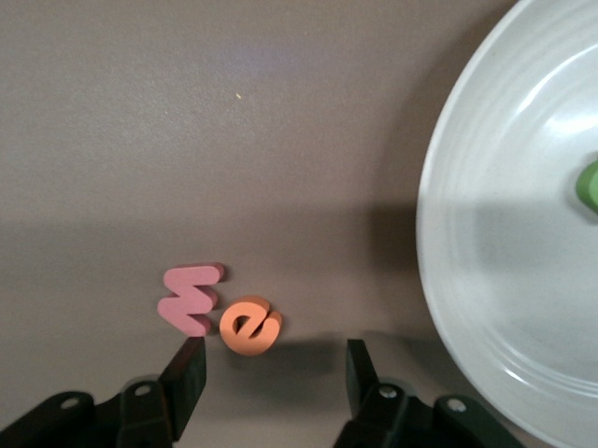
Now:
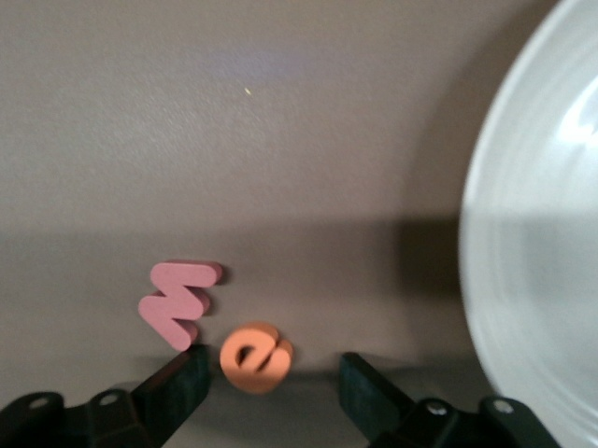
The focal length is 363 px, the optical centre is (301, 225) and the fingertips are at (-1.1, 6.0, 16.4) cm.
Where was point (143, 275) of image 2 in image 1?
[155, 274]
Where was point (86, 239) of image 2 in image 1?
[100, 226]
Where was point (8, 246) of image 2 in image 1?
[30, 235]
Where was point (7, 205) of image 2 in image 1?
[29, 198]
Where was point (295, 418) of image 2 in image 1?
[284, 375]
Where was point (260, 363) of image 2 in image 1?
[253, 330]
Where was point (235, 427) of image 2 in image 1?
[233, 384]
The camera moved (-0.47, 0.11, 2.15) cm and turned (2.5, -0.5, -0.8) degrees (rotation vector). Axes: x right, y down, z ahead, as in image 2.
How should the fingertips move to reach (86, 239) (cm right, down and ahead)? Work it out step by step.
In image 1: (100, 226)
Lens distortion: small
Corrected for the turn = (100, 226) rotated by (-2.5, 0.5, 0.8) degrees = (104, 239)
Parallax in x = 104 - 86 = 18 px
Pixels from centre = 104 - 301 = -197 px
Depth = (focal length * move right - pixels from centre * move ahead) / parallax = (363 * (-0.47) - (-197) * 2.15) / 18 = (-170.61 - (-423.55)) / 18 = 252.94 / 18 = 14.1 cm
Right of the camera = (x - centre x) * depth / focal length = (86 - 301) * 14.1 / 363 = -8.4 cm
Down from the camera = (y - centre y) * depth / focal length = (239 - 225) * 14.1 / 363 = 0.5 cm
Offset = (right, down, depth) - fingertips = (-8.4, 0.5, 14.1) - (-1.1, 6.0, 16.4) = (-7.3, -5.5, -2.3) cm
Between the fingers? no
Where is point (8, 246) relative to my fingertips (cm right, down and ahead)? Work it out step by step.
In image 1: (30, 235)
Lens distortion: small
Corrected for the turn = (30, 235) rotated by (-2.5, 0.5, 0.8) degrees = (34, 247)
Parallax in x = 34 - 8 = 26 px
Pixels from centre = 34 - 301 = -267 px
Depth = (focal length * move right - pixels from centre * move ahead) / parallax = (363 * (-0.47) - (-267) * 2.15) / 26 = (-170.61 - (-574.05)) / 26 = 403.44 / 26 = 15.5 cm
Right of the camera: about -12.7 cm
Down from the camera: about 0.9 cm
Offset = (right, down, depth) - fingertips = (-12.7, 0.9, 15.5) - (-1.1, 6.0, 16.4) = (-11.6, -5.1, -0.9) cm
Between the fingers? no
